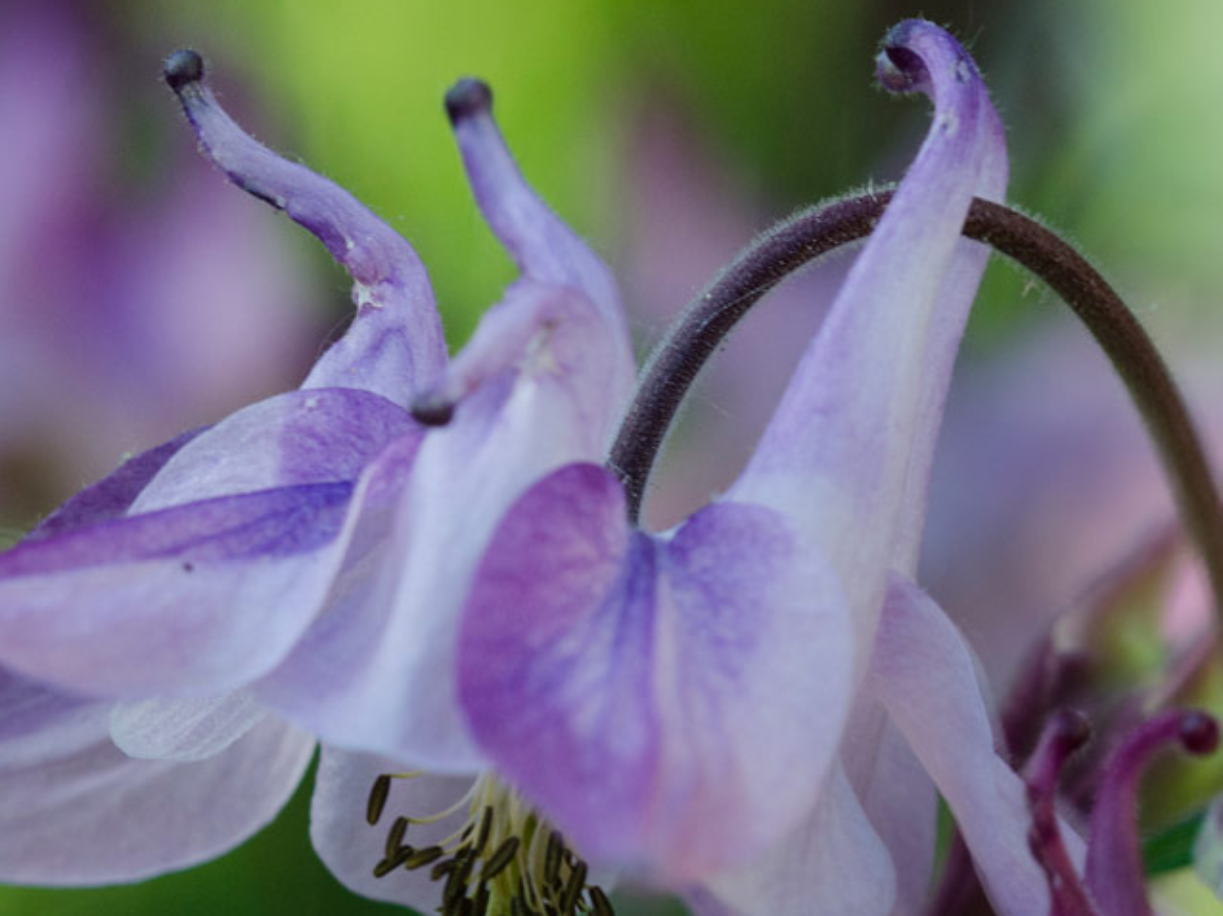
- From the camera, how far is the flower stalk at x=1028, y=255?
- The depth is 127 millimetres.
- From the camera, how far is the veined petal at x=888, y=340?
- The depth is 123 millimetres.
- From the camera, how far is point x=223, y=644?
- The depth is 117 millimetres.
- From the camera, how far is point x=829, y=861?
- The depth is 118 millimetres.
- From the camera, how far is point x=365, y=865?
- The depth is 145 millimetres.
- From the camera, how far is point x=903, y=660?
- The depth is 122 millimetres.
